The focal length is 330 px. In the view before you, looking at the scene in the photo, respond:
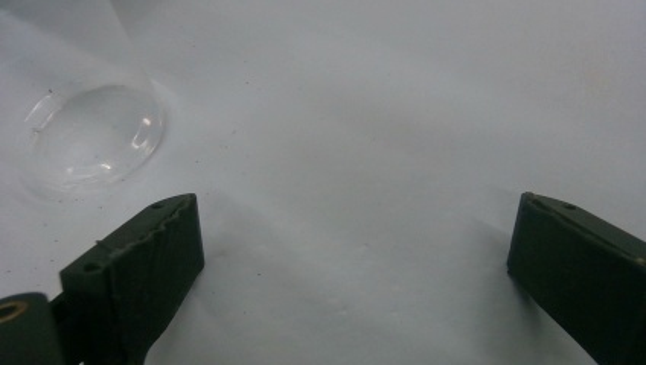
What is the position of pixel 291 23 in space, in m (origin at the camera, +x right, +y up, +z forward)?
(-0.014, 0.071, 0.148)

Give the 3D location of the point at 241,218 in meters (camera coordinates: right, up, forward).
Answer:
(-0.026, -0.012, 0.106)

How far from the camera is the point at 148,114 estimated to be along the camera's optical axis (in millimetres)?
126

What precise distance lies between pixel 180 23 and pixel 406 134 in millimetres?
113

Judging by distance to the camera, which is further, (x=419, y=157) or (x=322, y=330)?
(x=419, y=157)

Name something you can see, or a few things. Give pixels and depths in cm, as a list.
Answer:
- cup (93, 137): 12.1 cm

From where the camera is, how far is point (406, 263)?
3.91 inches

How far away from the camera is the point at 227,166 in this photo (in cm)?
11.5

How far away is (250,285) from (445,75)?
4.27 inches

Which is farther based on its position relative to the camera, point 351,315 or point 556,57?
point 556,57

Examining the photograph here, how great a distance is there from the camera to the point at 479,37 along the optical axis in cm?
14.4

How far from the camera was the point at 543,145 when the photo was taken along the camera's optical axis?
0.118 metres

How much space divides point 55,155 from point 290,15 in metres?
0.110

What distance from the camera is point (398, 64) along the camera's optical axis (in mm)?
136

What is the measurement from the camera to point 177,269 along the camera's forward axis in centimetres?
7.4

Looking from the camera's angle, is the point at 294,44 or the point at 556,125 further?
the point at 294,44

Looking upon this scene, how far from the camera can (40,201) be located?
0.110 metres
